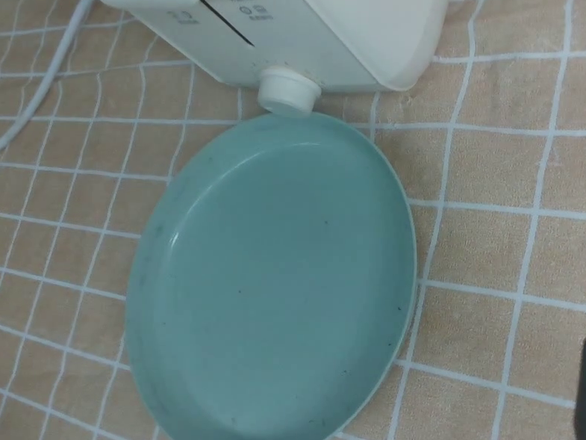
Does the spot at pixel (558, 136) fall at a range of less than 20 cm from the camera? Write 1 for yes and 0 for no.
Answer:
0
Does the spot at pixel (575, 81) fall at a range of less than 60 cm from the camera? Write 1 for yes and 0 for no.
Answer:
1
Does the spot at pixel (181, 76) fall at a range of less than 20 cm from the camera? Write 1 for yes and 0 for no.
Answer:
0
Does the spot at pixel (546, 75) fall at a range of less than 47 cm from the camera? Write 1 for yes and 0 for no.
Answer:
1
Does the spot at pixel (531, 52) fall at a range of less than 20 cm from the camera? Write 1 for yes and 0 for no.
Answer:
0
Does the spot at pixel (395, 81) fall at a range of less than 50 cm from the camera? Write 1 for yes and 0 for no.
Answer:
1
